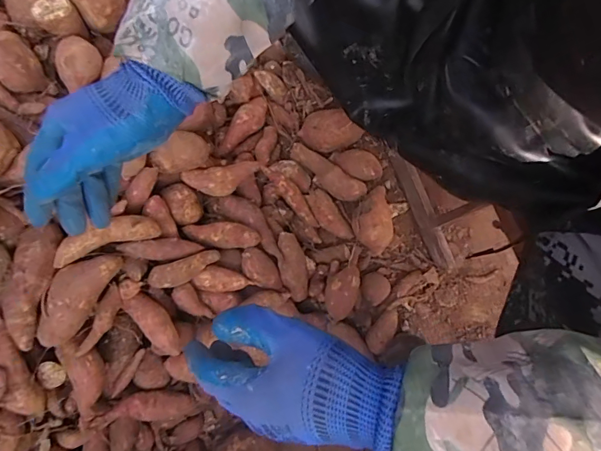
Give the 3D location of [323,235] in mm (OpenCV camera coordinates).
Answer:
(43, 18, 773)

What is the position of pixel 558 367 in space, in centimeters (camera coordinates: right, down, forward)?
(14.9, 8.2, 23.9)

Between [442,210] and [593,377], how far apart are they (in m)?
0.56

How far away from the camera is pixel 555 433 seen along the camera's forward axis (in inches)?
8.42

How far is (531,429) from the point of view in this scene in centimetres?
21.6

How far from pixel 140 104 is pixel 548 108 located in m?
0.31

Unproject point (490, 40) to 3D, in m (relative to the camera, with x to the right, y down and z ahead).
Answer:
(0.163, -0.158, 0.354)

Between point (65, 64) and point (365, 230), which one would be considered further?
point (365, 230)

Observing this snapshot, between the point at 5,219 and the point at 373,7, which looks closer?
the point at 373,7

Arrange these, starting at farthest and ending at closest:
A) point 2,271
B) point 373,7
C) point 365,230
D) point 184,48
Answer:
point 365,230 > point 2,271 > point 373,7 > point 184,48

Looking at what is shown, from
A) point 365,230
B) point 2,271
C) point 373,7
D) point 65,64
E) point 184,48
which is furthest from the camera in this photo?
point 365,230

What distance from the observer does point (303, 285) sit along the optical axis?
27.79 inches

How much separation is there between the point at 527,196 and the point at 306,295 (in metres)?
0.42

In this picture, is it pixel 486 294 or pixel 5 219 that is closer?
pixel 5 219

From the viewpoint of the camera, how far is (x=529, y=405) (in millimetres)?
220

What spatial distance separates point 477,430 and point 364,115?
15.45 inches

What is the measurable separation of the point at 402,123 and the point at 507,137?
0.15 metres

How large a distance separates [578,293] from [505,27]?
22.7cm

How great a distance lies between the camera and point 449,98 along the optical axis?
1.237 feet

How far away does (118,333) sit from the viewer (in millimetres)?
578

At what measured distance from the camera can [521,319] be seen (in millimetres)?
395

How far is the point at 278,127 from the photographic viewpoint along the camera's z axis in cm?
79.0

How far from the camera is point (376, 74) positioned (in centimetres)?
48.8
